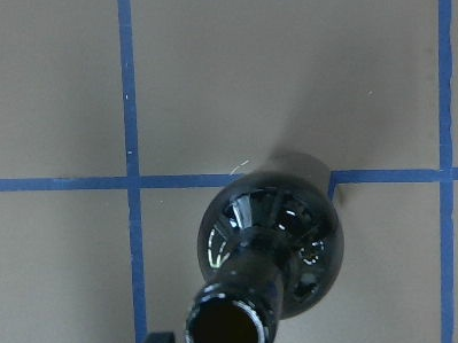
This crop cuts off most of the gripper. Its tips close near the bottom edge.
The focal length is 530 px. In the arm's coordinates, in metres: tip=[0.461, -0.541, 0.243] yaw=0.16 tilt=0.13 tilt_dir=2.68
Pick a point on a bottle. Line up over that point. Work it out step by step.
Bottle: at (271, 236)
Going straight down, the gripper lands at: (342, 268)
Gap right in the image ≈ -0.030 m
Gap up in the image ≈ 0.019 m
Image right, in the arm's axes = (cos(yaw), sin(yaw)) = (cos(0.16), sin(0.16)) = (0.987, 0.159)
Image up, in the arm's axes = (-sin(yaw), cos(yaw)) = (-0.159, 0.987)
Move = gap right × image right + gap up × image up = -0.030 × (0.987, 0.159) + 0.019 × (-0.159, 0.987) = (-0.033, 0.014) m
Goal = tip + move = (0.461, -0.541) + (-0.033, 0.014) = (0.428, -0.527) m
Distance to move = √((-0.033)² + 0.014²) = 0.036 m
Lined up to begin with (within 0.02 m)? 0.036 ≥ 0.02, so no
